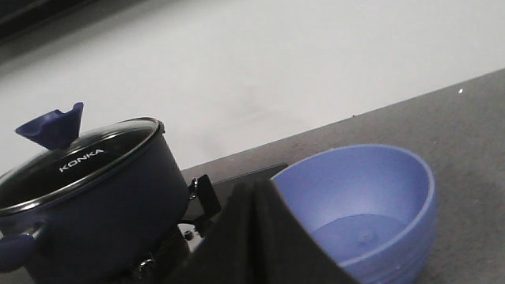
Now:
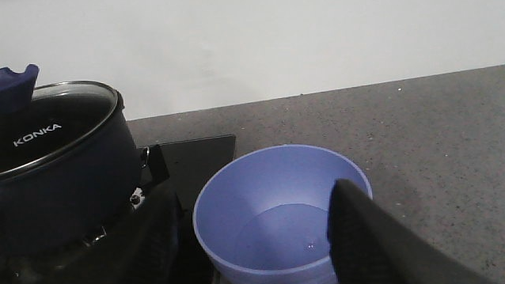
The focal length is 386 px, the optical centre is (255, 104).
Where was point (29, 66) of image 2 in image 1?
[76, 104]
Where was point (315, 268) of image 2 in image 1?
[373, 258]
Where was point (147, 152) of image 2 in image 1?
[195, 183]
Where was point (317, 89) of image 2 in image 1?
[369, 108]
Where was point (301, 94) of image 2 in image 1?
[353, 116]
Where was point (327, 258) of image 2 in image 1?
[385, 243]
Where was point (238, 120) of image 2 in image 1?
[290, 150]
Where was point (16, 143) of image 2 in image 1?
[61, 169]
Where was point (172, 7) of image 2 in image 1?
[211, 49]
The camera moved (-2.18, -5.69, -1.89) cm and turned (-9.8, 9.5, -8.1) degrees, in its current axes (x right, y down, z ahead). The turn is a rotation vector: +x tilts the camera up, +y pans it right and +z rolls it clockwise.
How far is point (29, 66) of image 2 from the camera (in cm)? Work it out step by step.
Match in image 1: (76, 104)
Lens distortion: small
Without the rotation = (76, 104) rotated by (9.8, -9.5, 8.1) degrees = (-7, 1)
Parallax in y = 1 - 66 = -65 px
Pixels from centre = 1 - 104 = -103 px
Depth = (focal length * move down - pixels from centre * move ahead) / parallax = (386 * (-5.69) - (-103) * (-1.89)) / (-65) = (-2196.34 - 194.67) / (-65) = -2391.01 / (-65) = 36.8 cm
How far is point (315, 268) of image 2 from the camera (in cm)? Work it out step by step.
Match in image 1: (373, 258)
Lens distortion: small
Without the rotation = (373, 258) rotated by (9.8, -9.5, 8.1) degrees = (285, 192)
Parallax in y = 192 - 268 = -76 px
Pixels from centre = 192 - 104 = 88 px
Depth = (focal length * move down - pixels from centre * move ahead) / parallax = (386 * (-5.69) - 88 * (-1.89)) / (-76) = (-2196.34 - (-166.32)) / (-76) = -2030.02 / (-76) = 26.7 cm
